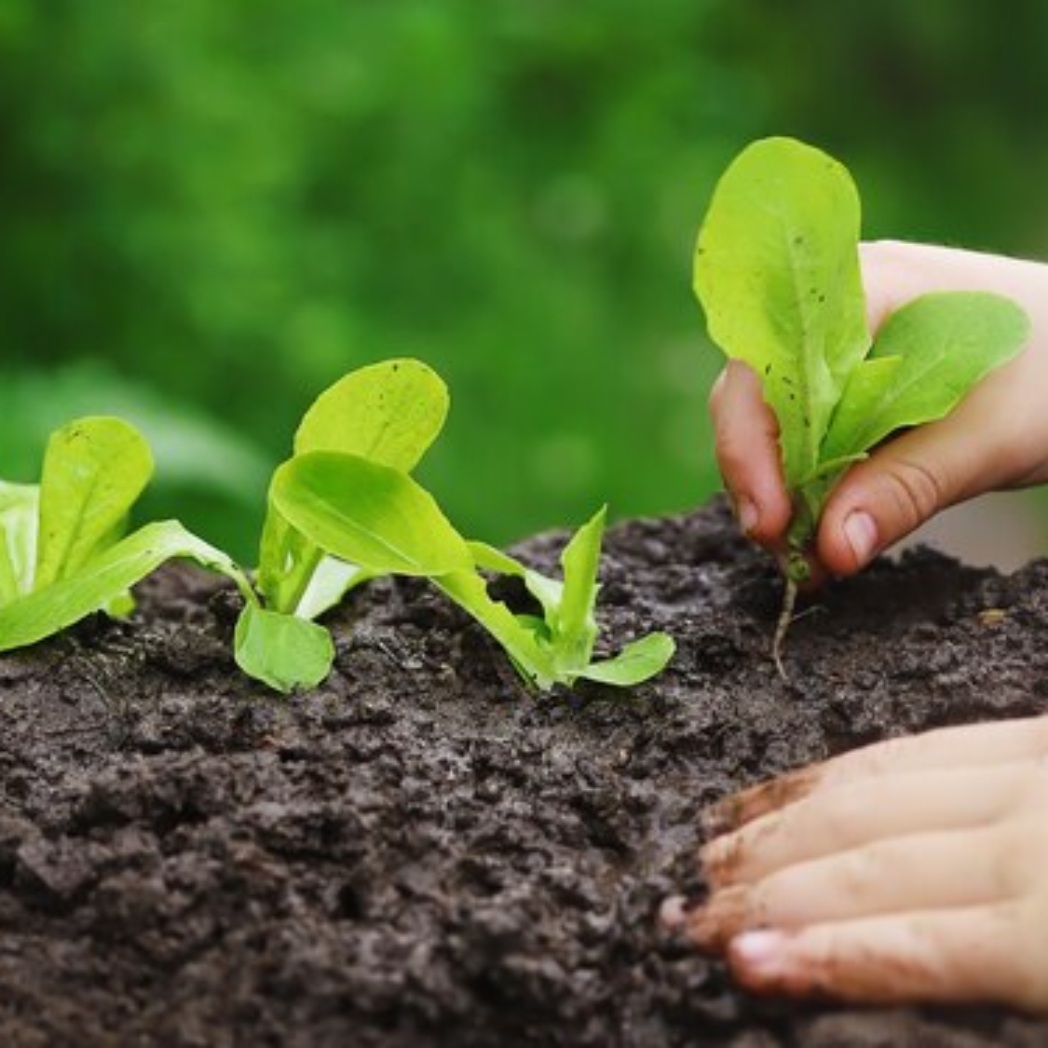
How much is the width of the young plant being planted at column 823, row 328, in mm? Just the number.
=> 63
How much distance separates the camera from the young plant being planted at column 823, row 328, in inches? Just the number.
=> 29.9
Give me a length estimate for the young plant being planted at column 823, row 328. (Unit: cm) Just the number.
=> 12.5
